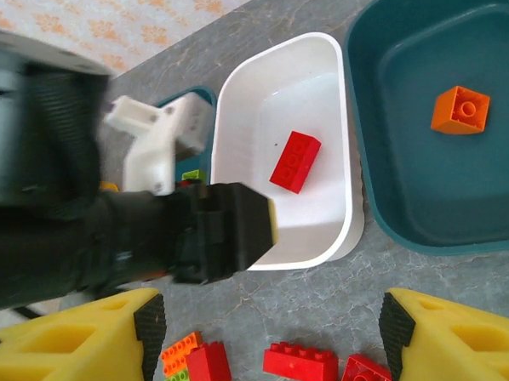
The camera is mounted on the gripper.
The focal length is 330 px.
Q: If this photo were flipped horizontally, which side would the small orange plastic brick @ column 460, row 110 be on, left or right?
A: Left.
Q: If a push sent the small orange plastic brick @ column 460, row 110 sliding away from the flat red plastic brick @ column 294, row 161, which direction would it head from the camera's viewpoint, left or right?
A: Right.
